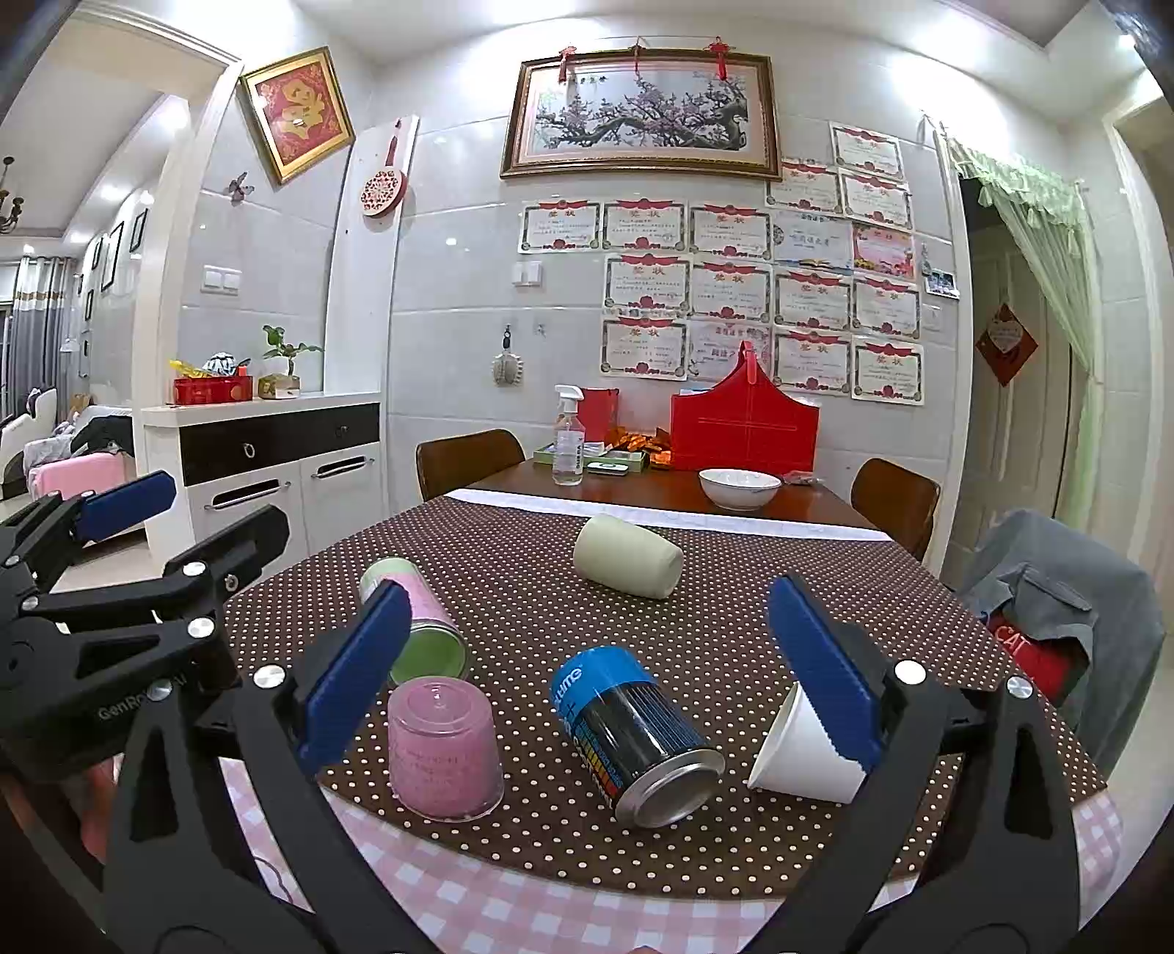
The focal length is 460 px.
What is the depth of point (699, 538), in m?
0.68
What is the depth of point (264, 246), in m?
1.22
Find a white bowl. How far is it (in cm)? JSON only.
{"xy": [739, 489], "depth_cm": 82.1}
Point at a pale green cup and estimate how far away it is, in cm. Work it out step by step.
Position in the image: (628, 556)
Edge pixels: (577, 539), (680, 578)
Size in pixels = √((680 - 577)² + (578 - 539)²) = 110 px
True size ≈ 12.1 cm
Depth = focal length · true size / size in pixels = 460 · 12.1 / 110 = 50.6 cm
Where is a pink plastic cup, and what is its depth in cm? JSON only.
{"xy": [442, 747], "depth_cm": 17.9}
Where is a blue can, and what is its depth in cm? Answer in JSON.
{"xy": [635, 734], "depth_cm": 19.9}
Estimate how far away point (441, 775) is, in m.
0.18
